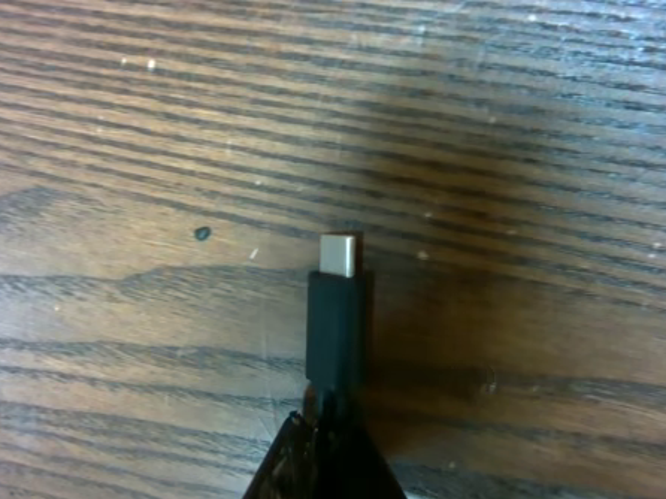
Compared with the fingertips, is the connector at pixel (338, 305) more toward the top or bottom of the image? The connector at pixel (338, 305) is closer to the top edge than the fingertips.
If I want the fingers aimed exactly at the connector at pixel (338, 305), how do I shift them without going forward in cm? Go 0.0 centimetres to the right and 3.3 centimetres up.
